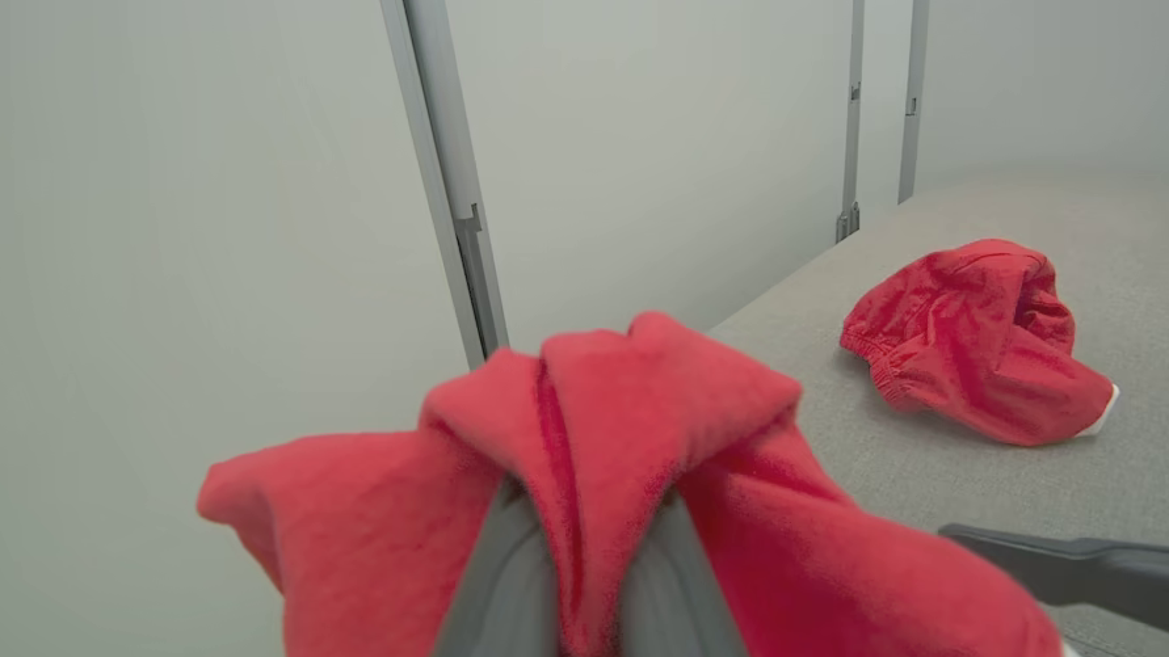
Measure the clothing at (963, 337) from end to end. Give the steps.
Physical size ≈ 15.5 cm
Edge pixels: (922, 258), (1018, 443)
Size in the image = √((1018 - 922)² + (443 - 258)²) = 208 px
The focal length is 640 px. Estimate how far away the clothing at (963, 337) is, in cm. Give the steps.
Distance from the camera = focal length · physical size / size in the image = 640 · 15.5 / 208 = 47.7 cm
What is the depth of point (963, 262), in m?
0.48
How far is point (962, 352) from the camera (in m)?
0.47
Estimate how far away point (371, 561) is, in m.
0.10
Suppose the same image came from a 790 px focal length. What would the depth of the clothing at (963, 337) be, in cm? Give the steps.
Distance from the camera = focal length · physical size / size in the image = 790 · 15.5 / 208 = 58.9 cm
